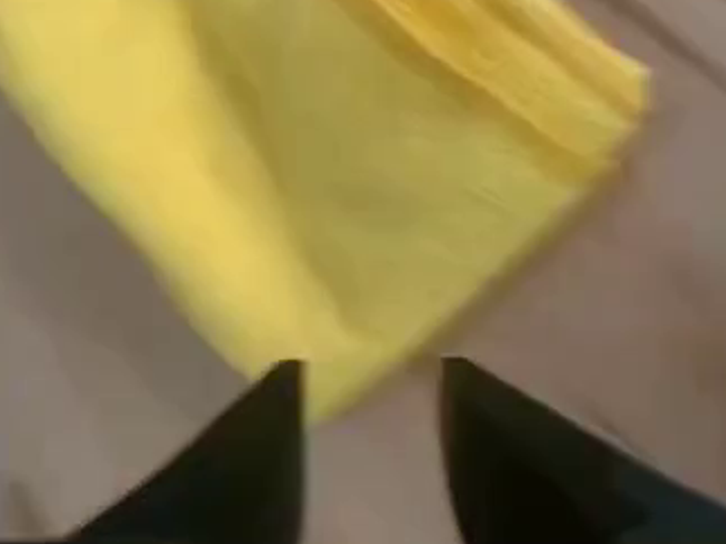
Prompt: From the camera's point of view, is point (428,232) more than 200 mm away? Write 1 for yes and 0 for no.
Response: 0

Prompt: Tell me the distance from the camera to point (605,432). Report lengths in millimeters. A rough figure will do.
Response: 145

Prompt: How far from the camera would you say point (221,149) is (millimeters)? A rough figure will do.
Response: 161

